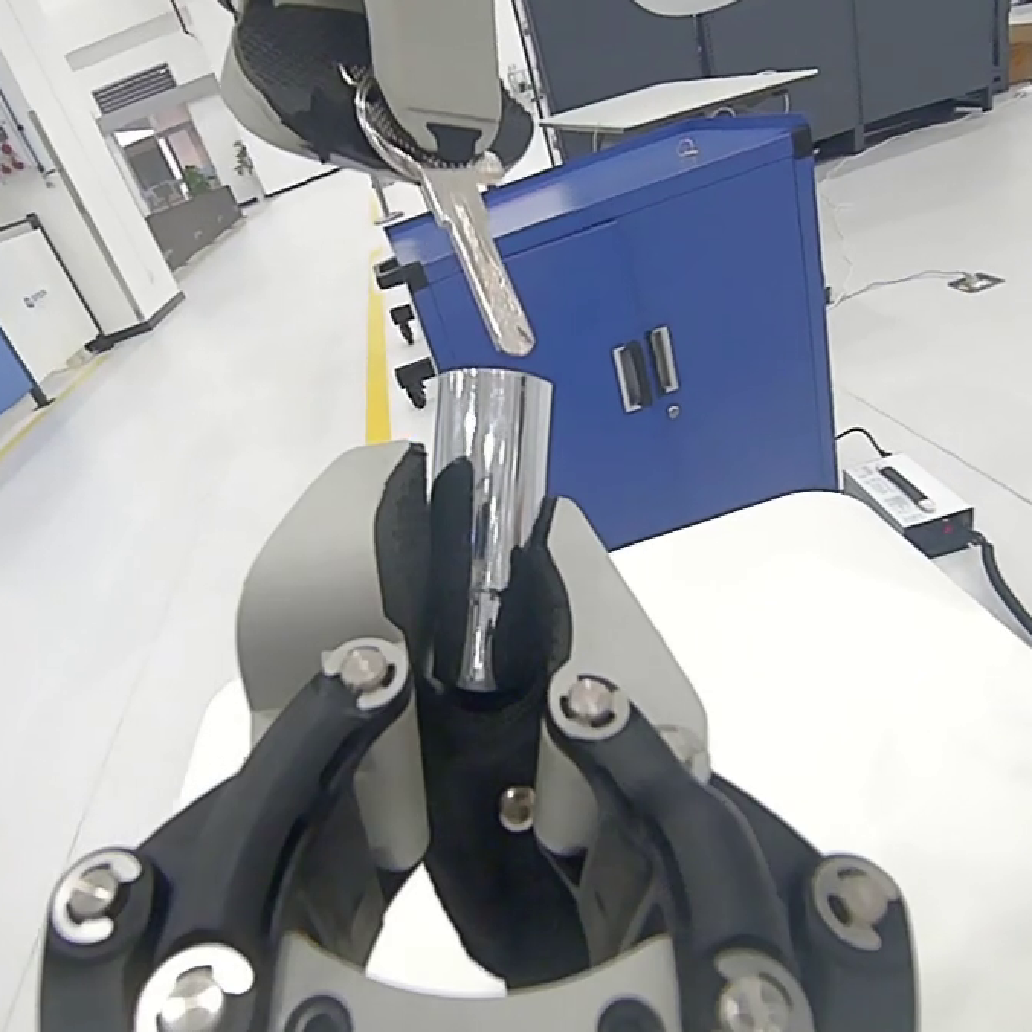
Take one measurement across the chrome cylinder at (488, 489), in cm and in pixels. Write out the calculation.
Real size ≈ 5.0 cm
Edge pixels: (479, 690), (494, 370)
Size in the image = √((494 − 479)² + (690 − 370)²) = 320 px
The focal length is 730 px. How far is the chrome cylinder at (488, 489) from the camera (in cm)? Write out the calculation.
Distance = focal length × real size ÷ size in the image = 730 × 5.0 ÷ 320 = 11.4 cm
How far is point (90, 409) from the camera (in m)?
4.47
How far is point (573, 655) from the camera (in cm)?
9.4
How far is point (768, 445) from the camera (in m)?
1.27
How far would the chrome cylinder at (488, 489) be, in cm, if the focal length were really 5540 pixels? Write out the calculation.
Distance = focal length × real size ÷ size in the image = 5540 × 5.0 ÷ 320 = 86.6 cm
